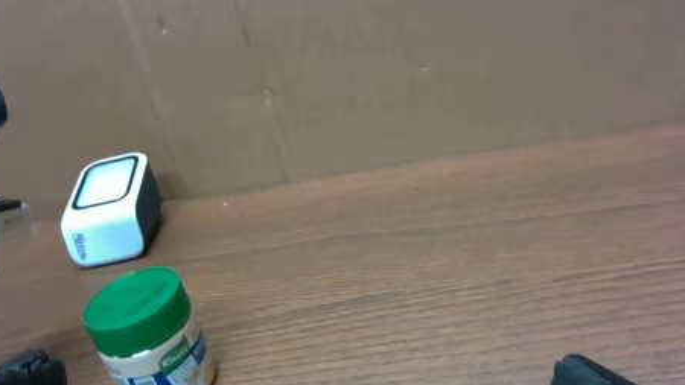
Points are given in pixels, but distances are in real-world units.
Calculate the distance from pixel (293, 31) to pixel (495, 334). Answer in a sentence. Pixel (293, 31) and pixel (495, 334) are 39.7 cm apart.
how far away is pixel (219, 312) from the camera in this shot
Answer in a sentence. The distance between the lens and pixel (219, 312) is 42.7 cm.
Measure the straight-line distance from pixel (679, 177) to pixel (557, 127). Answer in a sentence. The 3D distance between pixel (679, 177) and pixel (557, 127) comes to 14.9 cm.
